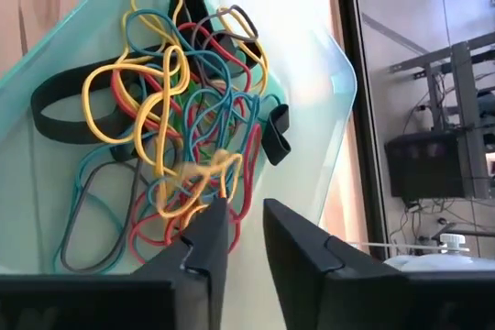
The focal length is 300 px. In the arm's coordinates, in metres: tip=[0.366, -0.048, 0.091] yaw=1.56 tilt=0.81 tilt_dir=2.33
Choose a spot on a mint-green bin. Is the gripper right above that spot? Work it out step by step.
Mint-green bin: at (4, 170)
Going straight down, the gripper lands at: (147, 214)
Error right in the picture ≈ -0.075 m
Error up in the picture ≈ 0.021 m
Picture right, in the arm's axes = (cos(yaw), sin(yaw)) = (cos(1.56), sin(1.56)) = (0.011, 1.000)
Picture up, in the arm's axes = (-sin(yaw), cos(yaw)) = (-1.000, 0.011)
Move = error right × picture right + error up × picture up = -0.075 × (0.011, 1.000) + 0.021 × (-1.000, 0.011) = (-0.022, -0.075) m
Target = tip + move = (0.366, -0.048) + (-0.022, -0.075) = (0.344, -0.123) m
Distance to move = √((-0.022)² + (-0.075)²) = 0.078 m
Lined up (within 0.02 m)? 0.078 ≥ 0.02, so no
